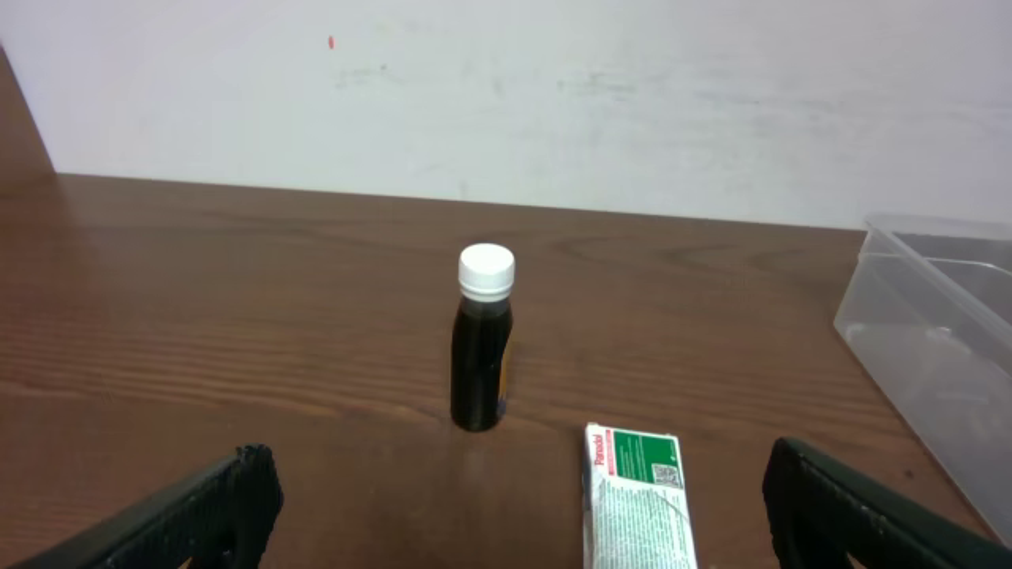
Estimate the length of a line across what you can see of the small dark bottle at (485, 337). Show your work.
True size ≈ 3.1 cm
Edge pixels: (452, 335), (508, 339)
Apparent size = √((508 - 452)² + (339 - 335)²) = 56 px
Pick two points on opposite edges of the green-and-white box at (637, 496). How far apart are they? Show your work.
True size ≈ 5.0 cm
Edge pixels: (585, 496), (685, 496)
Apparent size = 685 - 585 = 100 px
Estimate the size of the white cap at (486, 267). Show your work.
True size ≈ 3.1 cm
Edge pixels: (486, 244), (486, 301)
Apparent size = 301 - 244 = 57 px
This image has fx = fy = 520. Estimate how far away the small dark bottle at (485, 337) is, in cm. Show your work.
Distance = focal length · true size / apparent size = 520 · 3.1 / 56 = 28.8 cm
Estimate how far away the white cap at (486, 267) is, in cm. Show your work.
Distance = focal length · true size / apparent size = 520 · 3.1 / 57 = 28.3 cm
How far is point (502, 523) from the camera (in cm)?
26.7
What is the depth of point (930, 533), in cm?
6.1
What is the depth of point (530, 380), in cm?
36.3
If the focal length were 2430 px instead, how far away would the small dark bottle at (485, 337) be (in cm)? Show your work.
Distance = focal length · true size / apparent size = 2430 · 3.1 / 56 = 134.5 cm
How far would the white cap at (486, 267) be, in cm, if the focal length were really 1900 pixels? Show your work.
Distance = focal length · true size / apparent size = 1900 · 3.1 / 57 = 103.3 cm
